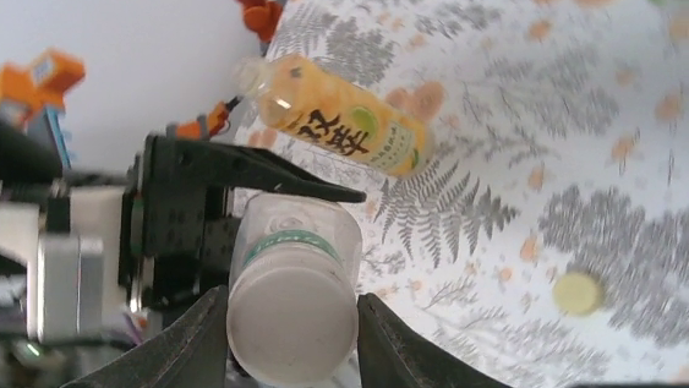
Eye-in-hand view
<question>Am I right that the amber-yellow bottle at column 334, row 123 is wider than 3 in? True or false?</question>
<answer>false</answer>
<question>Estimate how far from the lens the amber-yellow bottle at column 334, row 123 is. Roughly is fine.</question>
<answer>39 cm</answer>
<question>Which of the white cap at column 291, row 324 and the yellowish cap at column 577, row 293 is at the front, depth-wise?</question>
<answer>the white cap</answer>
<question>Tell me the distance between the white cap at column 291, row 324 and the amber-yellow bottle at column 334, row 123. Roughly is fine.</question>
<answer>29 cm</answer>
